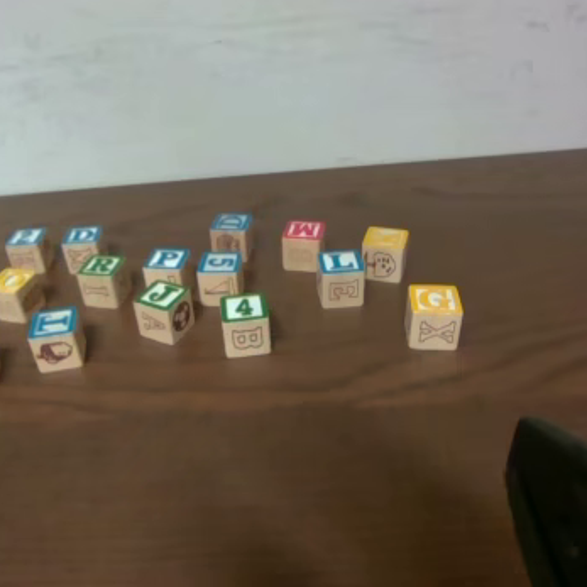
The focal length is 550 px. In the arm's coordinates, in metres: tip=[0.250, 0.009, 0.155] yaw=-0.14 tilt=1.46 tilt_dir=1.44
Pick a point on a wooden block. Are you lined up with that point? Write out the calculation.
Wooden block: at (433, 307)
Where the gripper would land, going straight down: below the picture
Error right in the picture ≈ 0.121 m
Error up in the picture ≈ 0.220 m
Picture right, in the arm's axes = (cos(yaw), sin(yaw)) = (cos(-0.14), sin(-0.14)) = (0.990, -0.140)
Picture up, in the arm's axes = (-sin(yaw), cos(yaw)) = (0.140, 0.990)
Move = error right × picture right + error up × picture up = 0.121 × (0.990, -0.140) + 0.220 × (0.140, 0.990) = (0.151, 0.201) m
Goal = tip + move = (0.250, 0.009) + (0.151, 0.201) = (0.401, 0.210) m
Length of the move = √(0.151² + 0.201²) = 0.251 m
Lined up (within 0.02 m)? 0.251 ≥ 0.02, so no
